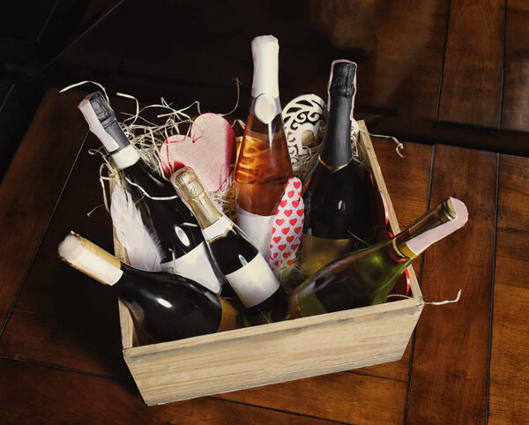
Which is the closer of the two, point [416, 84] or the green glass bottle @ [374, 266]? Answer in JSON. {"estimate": "green glass bottle @ [374, 266]"}
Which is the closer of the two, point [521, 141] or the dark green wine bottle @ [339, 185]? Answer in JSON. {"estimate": "dark green wine bottle @ [339, 185]"}
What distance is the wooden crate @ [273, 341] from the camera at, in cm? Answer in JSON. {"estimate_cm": 82.3}
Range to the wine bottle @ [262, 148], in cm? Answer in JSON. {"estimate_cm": 92.3}
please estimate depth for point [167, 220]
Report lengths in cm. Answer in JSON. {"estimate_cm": 93.3}
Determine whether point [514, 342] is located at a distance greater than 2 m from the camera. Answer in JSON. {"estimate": false}
